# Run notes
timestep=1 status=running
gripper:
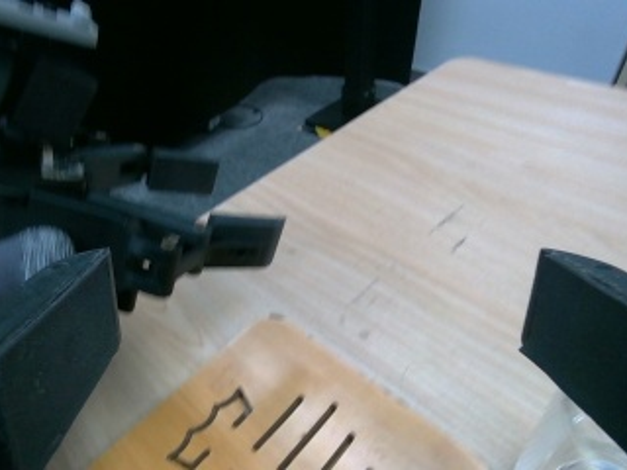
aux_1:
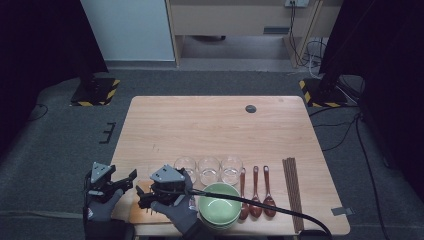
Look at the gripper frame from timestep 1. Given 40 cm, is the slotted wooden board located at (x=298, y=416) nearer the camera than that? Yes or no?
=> Yes
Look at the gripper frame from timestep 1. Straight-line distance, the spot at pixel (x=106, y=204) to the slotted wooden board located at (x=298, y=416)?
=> 13.4 cm
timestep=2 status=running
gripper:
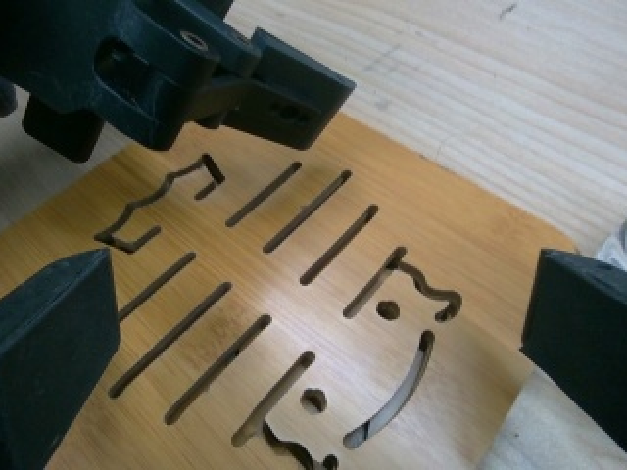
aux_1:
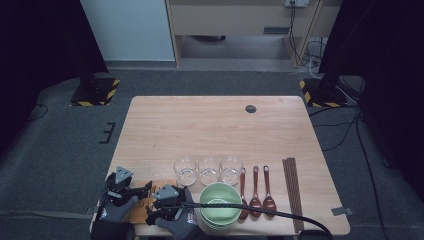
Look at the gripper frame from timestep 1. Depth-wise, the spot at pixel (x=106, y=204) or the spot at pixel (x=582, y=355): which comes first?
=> The spot at pixel (x=582, y=355)
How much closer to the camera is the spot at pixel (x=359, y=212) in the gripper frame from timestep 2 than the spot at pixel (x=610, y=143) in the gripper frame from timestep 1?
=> 24.4 cm
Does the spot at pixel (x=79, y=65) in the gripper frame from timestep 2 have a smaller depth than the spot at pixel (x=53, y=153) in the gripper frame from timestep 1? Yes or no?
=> Yes
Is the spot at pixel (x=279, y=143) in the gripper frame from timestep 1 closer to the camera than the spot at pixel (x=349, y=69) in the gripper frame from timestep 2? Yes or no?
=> No
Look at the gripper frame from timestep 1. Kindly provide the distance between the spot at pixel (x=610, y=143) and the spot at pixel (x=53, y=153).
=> 42.1 cm
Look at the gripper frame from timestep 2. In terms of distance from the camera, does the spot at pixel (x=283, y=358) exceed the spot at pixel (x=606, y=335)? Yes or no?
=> Yes
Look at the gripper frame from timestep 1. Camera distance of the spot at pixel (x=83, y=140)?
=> 20.5 cm
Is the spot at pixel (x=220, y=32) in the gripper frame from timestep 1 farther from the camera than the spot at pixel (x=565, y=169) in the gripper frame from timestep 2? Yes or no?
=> Yes
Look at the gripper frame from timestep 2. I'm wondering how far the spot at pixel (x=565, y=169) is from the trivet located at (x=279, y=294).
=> 11.7 cm
